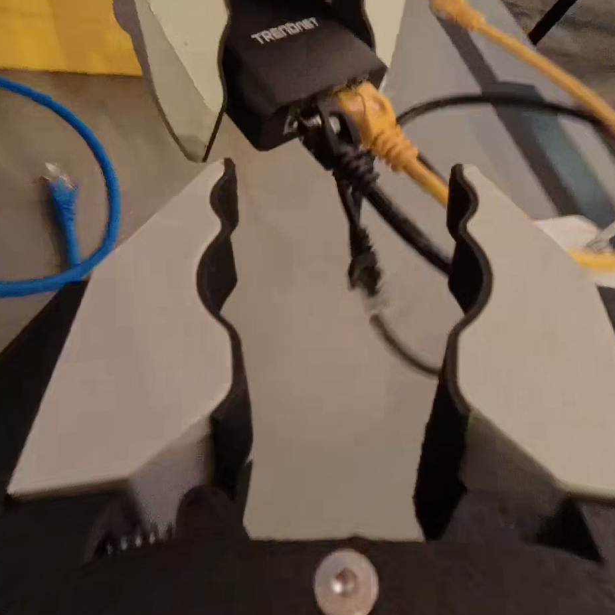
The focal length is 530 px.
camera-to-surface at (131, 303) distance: 3.5 inches
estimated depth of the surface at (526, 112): 23.8 inches
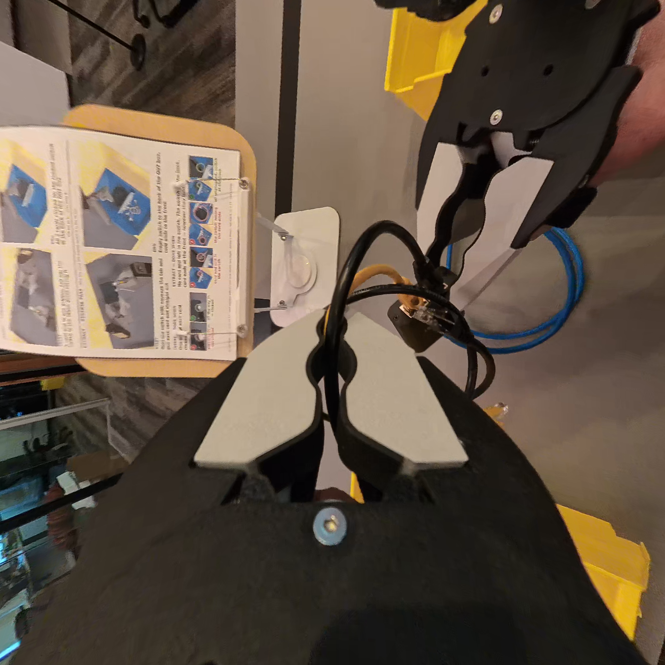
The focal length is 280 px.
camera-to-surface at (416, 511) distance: 2.0 inches
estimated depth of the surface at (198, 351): 15.7 inches
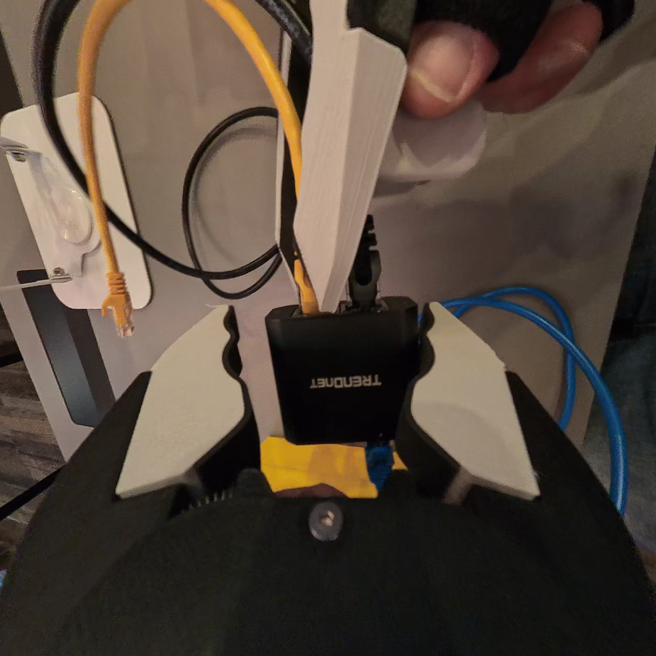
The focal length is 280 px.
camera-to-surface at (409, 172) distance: 3.1 inches
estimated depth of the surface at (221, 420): 2.8 inches
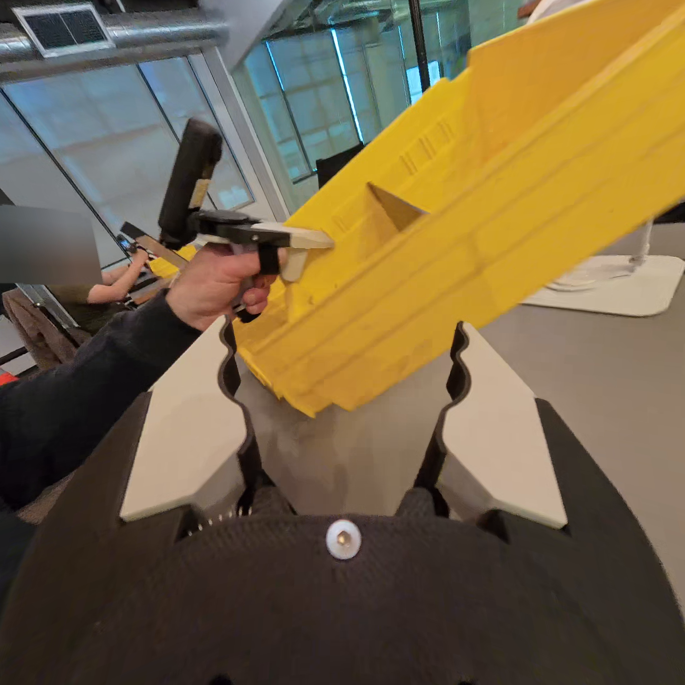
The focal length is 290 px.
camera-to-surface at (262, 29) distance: 135.0 inches
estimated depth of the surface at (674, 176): 6.1 inches
